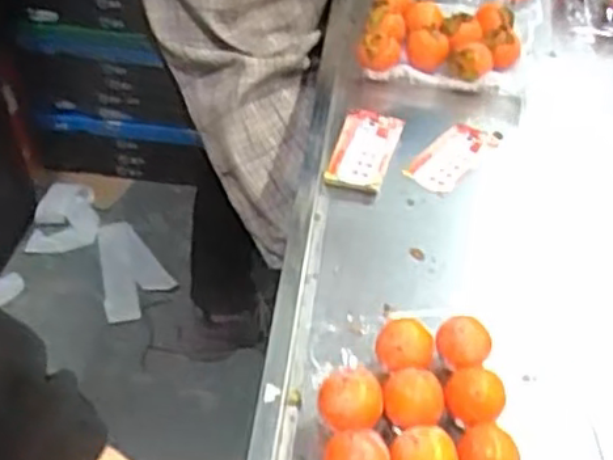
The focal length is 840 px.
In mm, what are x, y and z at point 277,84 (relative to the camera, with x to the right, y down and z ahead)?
(-30, -153, 897)

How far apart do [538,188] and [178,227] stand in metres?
1.09

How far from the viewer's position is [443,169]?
794 mm

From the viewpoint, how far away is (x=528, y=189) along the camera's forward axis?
0.79 m

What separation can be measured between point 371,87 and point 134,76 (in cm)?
91.2

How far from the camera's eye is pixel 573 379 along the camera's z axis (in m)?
0.65

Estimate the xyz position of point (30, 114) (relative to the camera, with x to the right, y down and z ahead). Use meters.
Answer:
(-0.569, -0.238, 1.801)

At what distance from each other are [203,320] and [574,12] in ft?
2.88

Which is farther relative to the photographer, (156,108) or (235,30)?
(156,108)

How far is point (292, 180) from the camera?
884 mm

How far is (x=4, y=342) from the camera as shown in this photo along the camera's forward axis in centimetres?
39.1

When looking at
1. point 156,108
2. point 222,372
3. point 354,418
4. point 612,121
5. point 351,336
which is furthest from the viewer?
point 156,108

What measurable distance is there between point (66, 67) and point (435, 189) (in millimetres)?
1124

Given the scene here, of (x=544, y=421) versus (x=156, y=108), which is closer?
(x=544, y=421)

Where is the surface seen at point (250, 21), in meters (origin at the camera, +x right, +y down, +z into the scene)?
(-0.056, -0.214, 0.881)

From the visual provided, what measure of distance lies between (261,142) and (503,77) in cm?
25.9

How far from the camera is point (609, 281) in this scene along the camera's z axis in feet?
2.38

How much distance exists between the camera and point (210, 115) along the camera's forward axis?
0.90m

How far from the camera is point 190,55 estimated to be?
0.89m

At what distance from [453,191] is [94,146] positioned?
4.001 ft

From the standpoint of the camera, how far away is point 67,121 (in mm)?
1808

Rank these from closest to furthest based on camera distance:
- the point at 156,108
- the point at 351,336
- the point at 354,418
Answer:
1. the point at 354,418
2. the point at 351,336
3. the point at 156,108

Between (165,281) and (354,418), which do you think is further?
(165,281)
